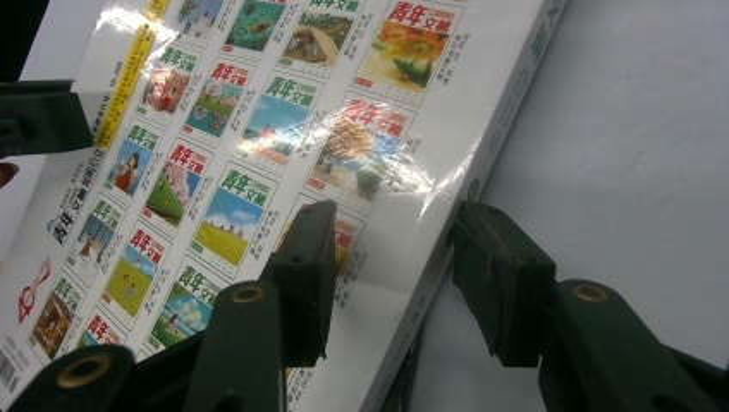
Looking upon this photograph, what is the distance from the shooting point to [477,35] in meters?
0.097

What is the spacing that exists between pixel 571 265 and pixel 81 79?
0.234 metres

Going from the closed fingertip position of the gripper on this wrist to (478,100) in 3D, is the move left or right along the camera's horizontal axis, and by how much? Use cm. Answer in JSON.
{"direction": "right", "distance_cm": 2.0}

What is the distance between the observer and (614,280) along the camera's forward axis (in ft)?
0.331

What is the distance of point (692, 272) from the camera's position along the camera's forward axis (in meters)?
0.093

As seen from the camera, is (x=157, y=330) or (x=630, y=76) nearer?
(x=630, y=76)

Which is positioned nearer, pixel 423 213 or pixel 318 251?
pixel 318 251

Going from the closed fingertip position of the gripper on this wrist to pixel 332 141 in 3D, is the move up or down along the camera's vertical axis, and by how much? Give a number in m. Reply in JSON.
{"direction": "up", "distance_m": 0.026}

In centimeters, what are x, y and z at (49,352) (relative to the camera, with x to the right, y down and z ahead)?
(-14.7, 6.8, 17.3)

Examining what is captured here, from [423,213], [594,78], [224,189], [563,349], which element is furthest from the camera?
[224,189]

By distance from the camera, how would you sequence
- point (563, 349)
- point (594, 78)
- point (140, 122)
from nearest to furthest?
point (563, 349) → point (594, 78) → point (140, 122)

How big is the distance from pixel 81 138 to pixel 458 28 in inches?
6.62

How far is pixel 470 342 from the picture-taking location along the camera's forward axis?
0.116 m

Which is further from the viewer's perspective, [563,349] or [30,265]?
[30,265]

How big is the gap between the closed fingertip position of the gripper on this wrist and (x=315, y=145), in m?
0.036

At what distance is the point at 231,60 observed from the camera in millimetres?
148

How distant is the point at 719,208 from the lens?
0.094 metres

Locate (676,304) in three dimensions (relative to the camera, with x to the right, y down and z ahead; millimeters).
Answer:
(79, 25, 93)

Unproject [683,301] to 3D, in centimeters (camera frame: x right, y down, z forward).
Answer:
(8.0, 2.4, 9.3)

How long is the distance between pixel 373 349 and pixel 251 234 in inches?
2.25

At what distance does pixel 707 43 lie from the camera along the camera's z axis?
10.3 cm

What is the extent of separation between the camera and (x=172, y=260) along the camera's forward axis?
145 mm

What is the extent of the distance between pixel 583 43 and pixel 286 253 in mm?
115

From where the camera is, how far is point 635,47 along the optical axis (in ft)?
0.366

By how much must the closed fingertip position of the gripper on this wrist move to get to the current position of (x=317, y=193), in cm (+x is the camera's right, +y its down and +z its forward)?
(-2.3, -1.1, 0.0)

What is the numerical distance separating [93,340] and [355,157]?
0.148 meters
